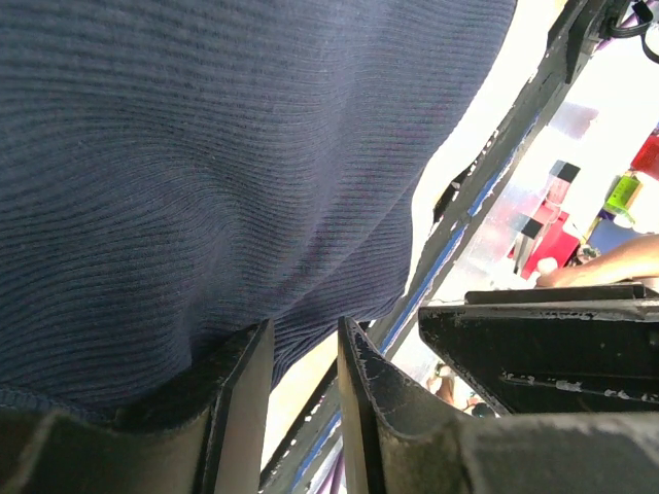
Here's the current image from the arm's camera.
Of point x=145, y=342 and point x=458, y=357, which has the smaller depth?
Point x=145, y=342.
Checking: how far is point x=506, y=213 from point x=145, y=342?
45.3 centimeters.
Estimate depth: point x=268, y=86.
8.4 centimeters.
